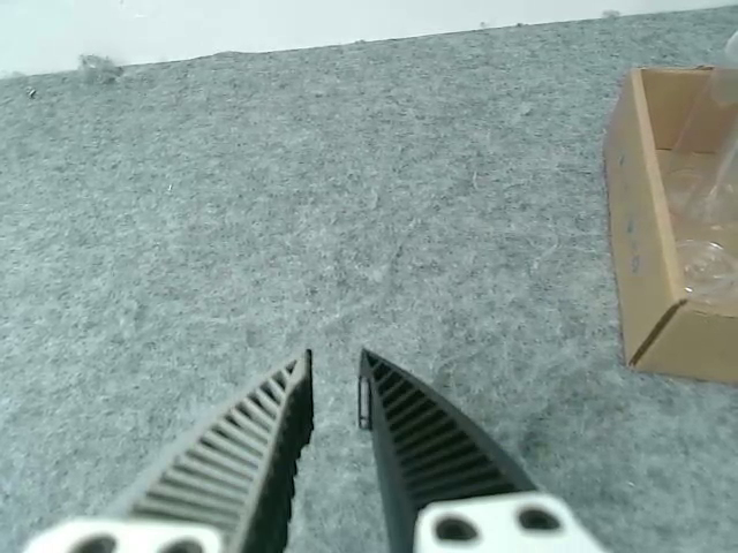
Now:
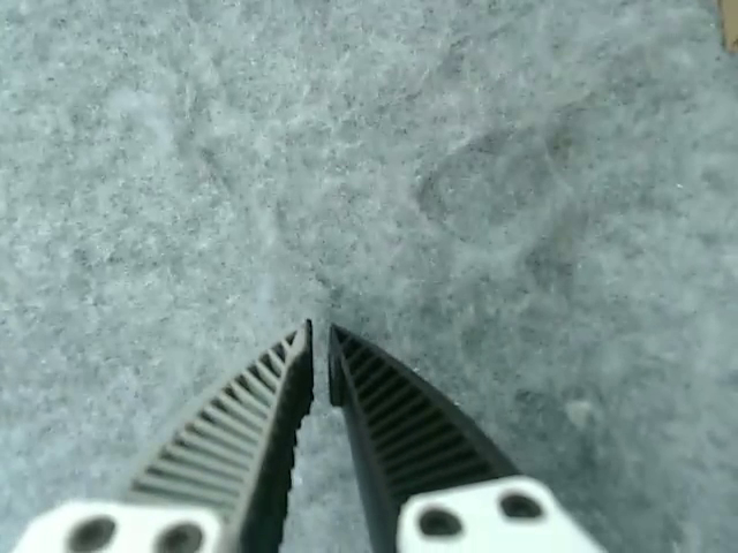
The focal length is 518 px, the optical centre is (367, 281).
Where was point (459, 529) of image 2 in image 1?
on the gripper
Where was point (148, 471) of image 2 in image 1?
on the gripper
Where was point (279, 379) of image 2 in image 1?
on the gripper
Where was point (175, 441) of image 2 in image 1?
on the gripper
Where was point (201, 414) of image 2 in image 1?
on the gripper
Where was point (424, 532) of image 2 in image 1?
on the gripper
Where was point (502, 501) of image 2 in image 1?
on the gripper
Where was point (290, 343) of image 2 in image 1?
on the gripper
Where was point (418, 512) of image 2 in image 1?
on the gripper
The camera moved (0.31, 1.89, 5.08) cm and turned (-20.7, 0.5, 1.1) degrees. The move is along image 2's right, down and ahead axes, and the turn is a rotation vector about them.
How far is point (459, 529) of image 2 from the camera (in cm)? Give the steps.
Match in image 1: it moves with the camera, so can't triangulate
Estimated depth: about 7.4 cm
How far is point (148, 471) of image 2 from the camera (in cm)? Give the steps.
Match in image 1: it moves with the camera, so can't triangulate
Estimated depth: about 8.8 cm
